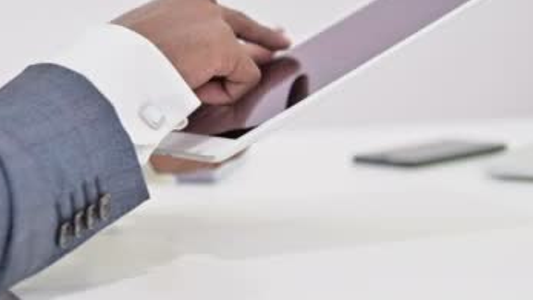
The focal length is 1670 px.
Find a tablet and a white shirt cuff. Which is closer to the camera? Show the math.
Tablet: pixel (331, 59), depth ≈ 114.6 cm
White shirt cuff: pixel (132, 83), depth ≈ 100.2 cm
Depths: 100.2 < 114.6
Closer to the camera: white shirt cuff
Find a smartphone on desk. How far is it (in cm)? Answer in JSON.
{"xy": [429, 153], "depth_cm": 132.3}
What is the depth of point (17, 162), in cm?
93.5
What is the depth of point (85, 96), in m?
0.980
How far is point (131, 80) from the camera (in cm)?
100.3
